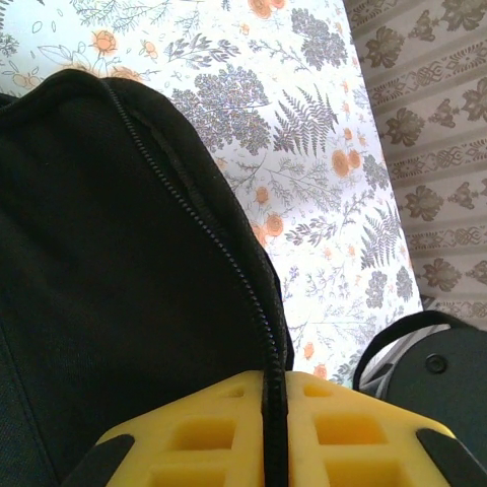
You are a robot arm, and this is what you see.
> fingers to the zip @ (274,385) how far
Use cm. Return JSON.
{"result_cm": 1.5}
